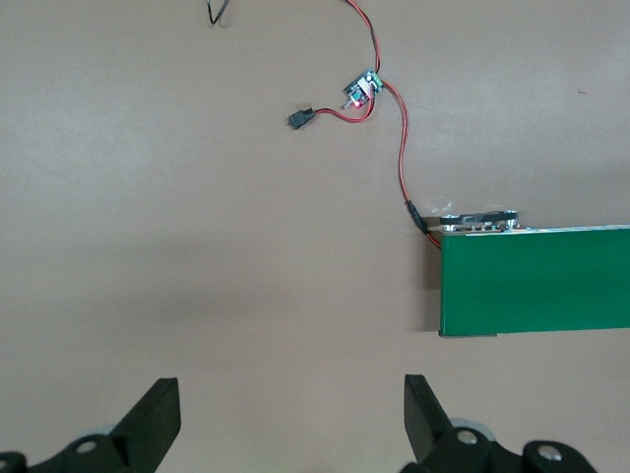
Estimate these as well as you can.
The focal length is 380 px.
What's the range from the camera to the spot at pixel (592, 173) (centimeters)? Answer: 58.3 centimeters.
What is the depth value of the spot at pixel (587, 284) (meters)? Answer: 0.541 meters.
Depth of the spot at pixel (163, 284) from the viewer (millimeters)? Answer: 613 millimeters.
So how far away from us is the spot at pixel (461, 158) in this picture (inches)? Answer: 22.8 inches.
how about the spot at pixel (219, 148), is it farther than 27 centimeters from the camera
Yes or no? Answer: Yes.
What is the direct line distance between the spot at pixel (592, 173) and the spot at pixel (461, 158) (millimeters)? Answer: 206 millimeters.
